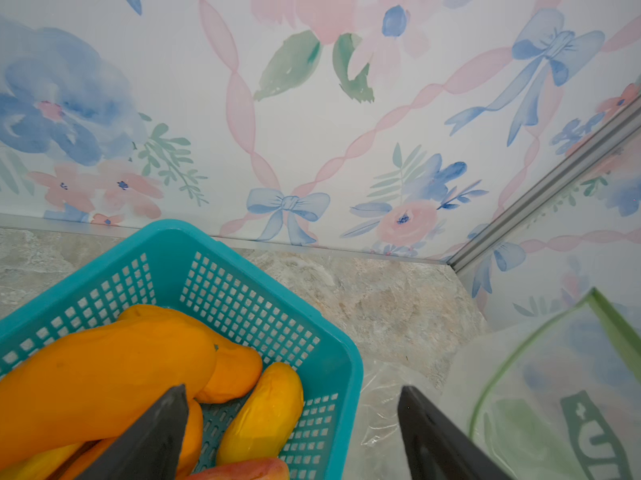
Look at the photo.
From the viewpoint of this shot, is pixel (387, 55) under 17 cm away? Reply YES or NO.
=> NO
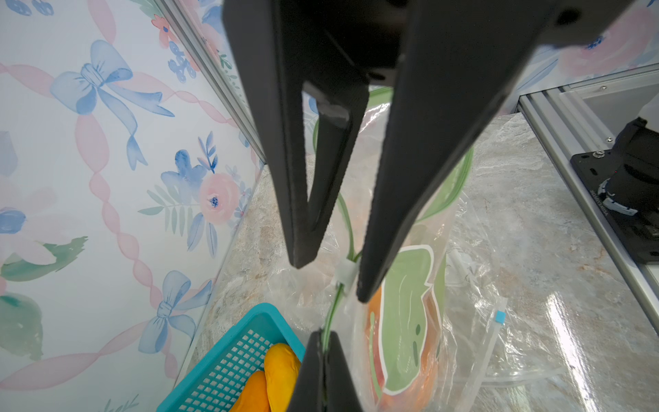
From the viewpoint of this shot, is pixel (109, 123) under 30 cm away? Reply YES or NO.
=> NO
